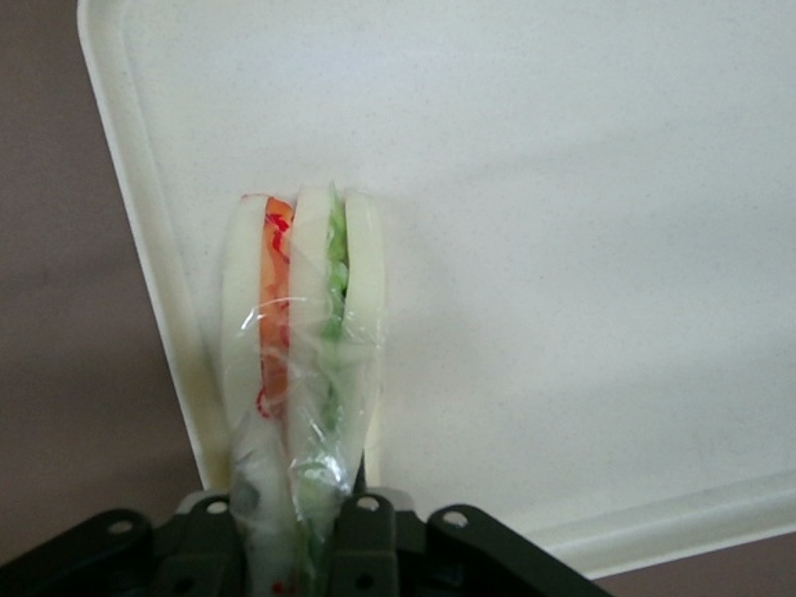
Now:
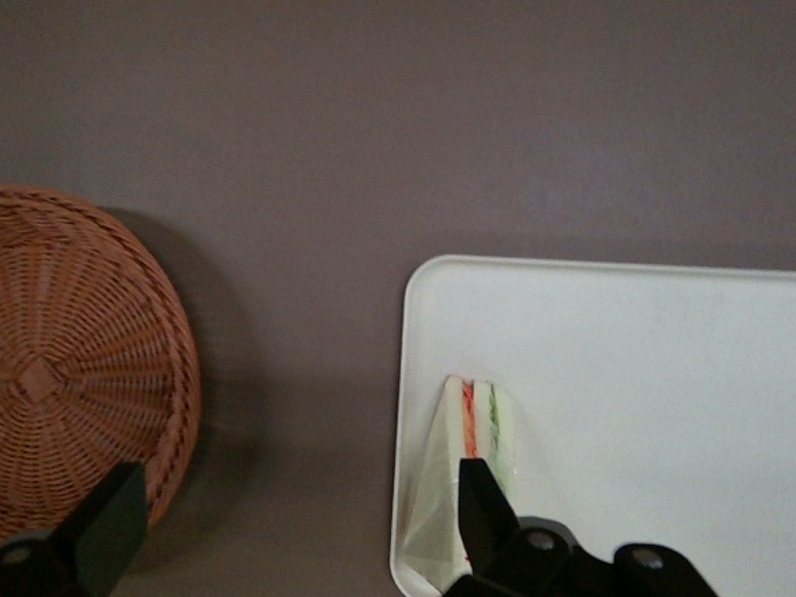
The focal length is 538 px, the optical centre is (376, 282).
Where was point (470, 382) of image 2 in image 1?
[291, 195]
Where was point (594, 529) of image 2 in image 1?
[589, 403]
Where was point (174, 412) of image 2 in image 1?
out of view
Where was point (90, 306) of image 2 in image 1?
out of view
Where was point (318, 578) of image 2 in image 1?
out of view
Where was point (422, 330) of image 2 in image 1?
[156, 117]
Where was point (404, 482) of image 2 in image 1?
[218, 429]
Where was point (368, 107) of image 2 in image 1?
out of view
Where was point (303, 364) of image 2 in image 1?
out of view
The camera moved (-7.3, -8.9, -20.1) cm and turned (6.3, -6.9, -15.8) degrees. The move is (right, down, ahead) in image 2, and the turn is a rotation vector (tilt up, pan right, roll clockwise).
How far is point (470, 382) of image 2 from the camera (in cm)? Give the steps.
In image 1: (291, 195)
Lens distortion: small
Without the rotation = (291, 195) rotated by (-6.3, 6.9, 15.8) degrees = (375, 244)
Disparity in y = 244 - 382 = -138 px
Pixels from centre = 244 - 282 = -38 px
Depth = (focal length × move down - pixels from centre × move ahead) / disparity = (538 × (-8.9) - (-38) × (-20.1)) / (-138) = (-4788.2 - 763.8) / (-138) = -5552 / (-138) = 40.2 cm
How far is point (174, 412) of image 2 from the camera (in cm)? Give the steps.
In image 1: out of view, so can't triangulate
Depth ≈ 37.0 cm
